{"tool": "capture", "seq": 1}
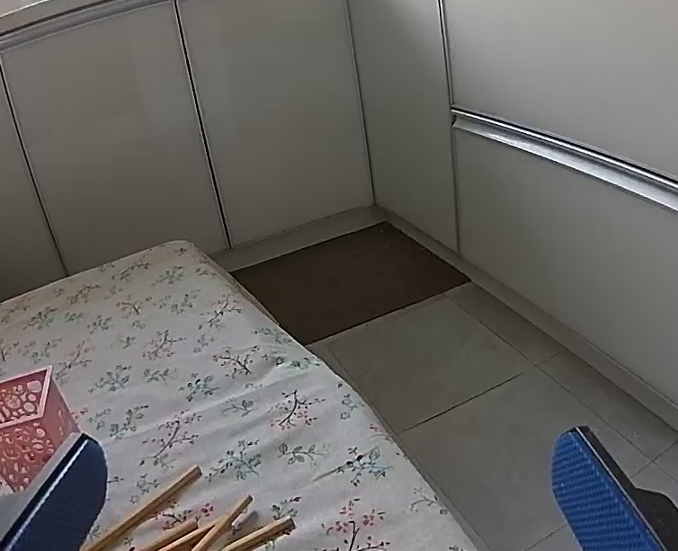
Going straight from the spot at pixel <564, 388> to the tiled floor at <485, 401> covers fourteen centimetres.
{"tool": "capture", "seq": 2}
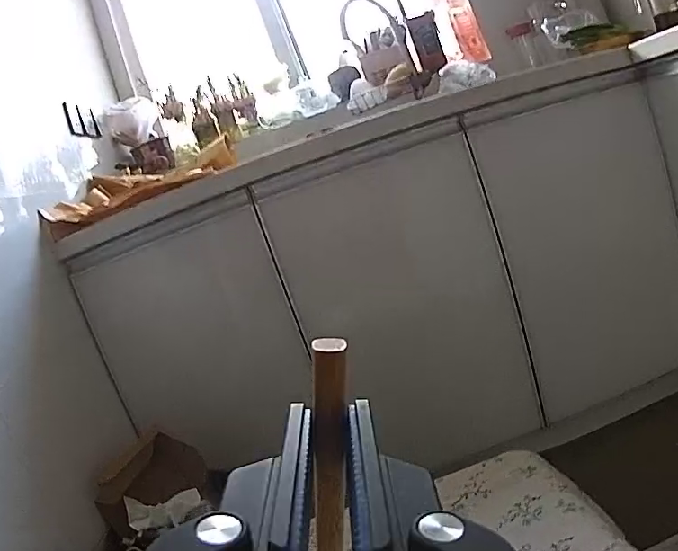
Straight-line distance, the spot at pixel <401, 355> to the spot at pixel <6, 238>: seventy-four centimetres.
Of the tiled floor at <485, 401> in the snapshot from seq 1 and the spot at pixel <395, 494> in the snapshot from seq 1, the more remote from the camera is the tiled floor at <485, 401> in the snapshot from seq 1.
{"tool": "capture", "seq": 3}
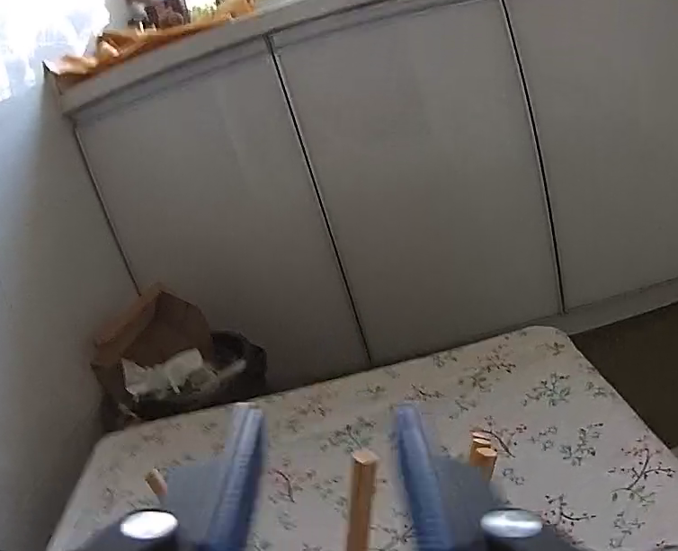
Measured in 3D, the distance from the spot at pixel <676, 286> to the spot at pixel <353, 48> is eighty-one centimetres.
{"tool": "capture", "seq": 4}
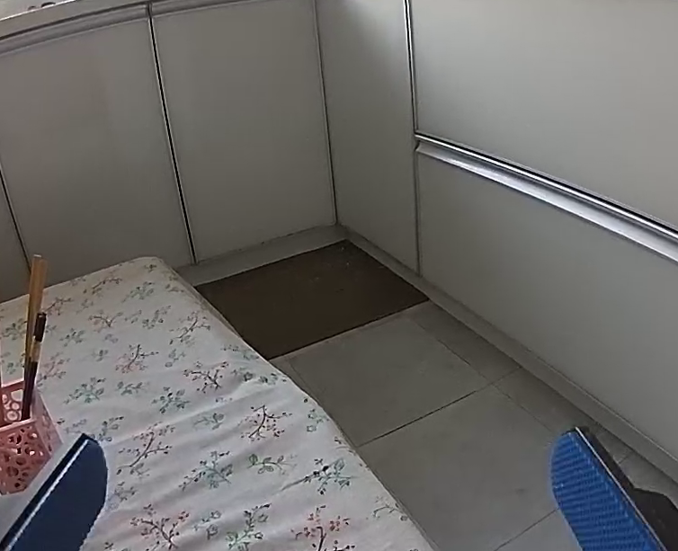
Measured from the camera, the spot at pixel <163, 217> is one hundred twenty-seven centimetres away.
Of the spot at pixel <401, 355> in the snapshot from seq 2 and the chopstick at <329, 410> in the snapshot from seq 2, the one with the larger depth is the spot at pixel <401, 355> in the snapshot from seq 2.
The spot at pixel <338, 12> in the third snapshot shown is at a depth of eighty-four centimetres.
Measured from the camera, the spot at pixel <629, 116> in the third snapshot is eighty-nine centimetres away.
